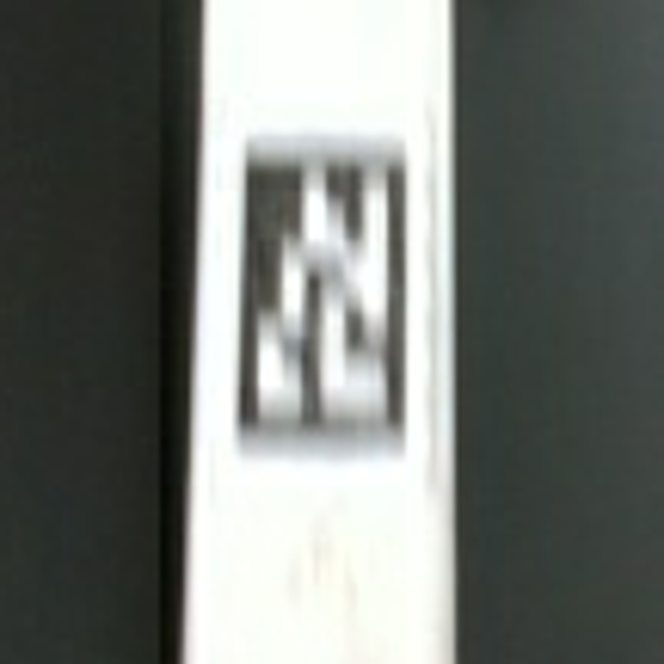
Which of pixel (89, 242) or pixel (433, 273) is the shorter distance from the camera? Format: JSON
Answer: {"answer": "pixel (433, 273)"}
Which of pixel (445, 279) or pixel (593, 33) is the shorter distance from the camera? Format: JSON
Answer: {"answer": "pixel (445, 279)"}
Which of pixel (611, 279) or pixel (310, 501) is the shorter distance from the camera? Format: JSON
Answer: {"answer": "pixel (310, 501)"}
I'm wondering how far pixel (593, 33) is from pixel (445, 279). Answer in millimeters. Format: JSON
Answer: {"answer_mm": 48}
